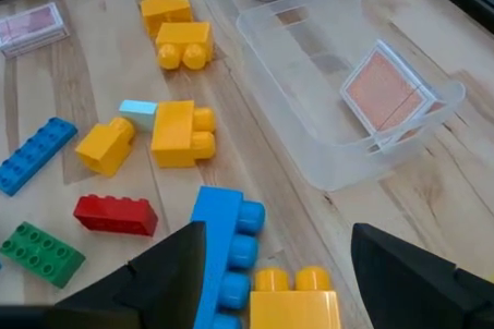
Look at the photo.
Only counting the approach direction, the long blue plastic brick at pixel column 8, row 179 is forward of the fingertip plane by 23.0 centimetres.
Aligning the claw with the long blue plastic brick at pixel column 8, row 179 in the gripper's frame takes 24.8 centimetres left and 7.0 centimetres down.
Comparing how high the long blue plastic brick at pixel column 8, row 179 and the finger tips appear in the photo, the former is higher.
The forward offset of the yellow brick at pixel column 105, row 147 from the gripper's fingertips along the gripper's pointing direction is 23.5 centimetres.
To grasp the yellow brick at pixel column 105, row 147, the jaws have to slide left.
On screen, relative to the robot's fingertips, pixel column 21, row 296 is lower.
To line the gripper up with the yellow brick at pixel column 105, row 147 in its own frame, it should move 14.8 centimetres left and 3.9 centimetres down.
